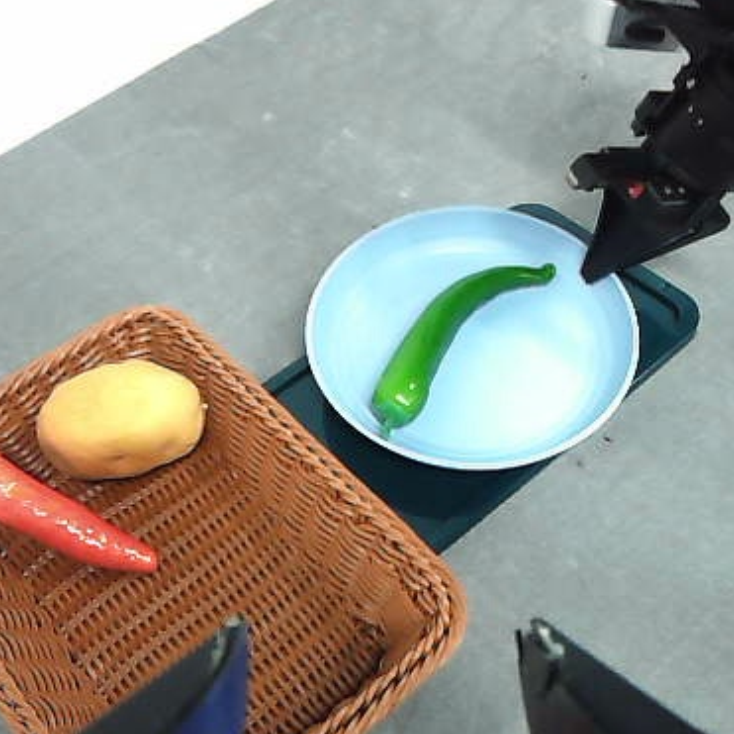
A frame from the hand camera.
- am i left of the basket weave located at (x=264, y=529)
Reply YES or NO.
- NO
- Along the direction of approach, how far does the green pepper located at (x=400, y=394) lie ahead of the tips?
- Around 40 centimetres forward.
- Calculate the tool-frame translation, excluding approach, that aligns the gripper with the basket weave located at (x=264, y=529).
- Move the gripper 7 centimetres left and 14 centimetres down.
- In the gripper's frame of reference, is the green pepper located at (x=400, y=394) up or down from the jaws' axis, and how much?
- For the arm to point straight at the green pepper located at (x=400, y=394), its up/down shift in the tool frame is 7 centimetres down.
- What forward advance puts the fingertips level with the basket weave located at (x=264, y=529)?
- Around 35 centimetres to go.
